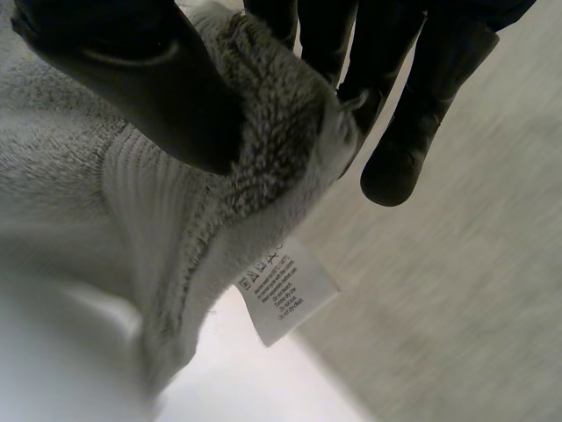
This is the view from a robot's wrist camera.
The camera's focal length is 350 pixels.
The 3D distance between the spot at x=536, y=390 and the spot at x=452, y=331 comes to 14cm.
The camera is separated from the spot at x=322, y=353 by 67cm.
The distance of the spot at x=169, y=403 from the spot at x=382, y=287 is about 40cm.
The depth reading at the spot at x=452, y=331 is 58cm.
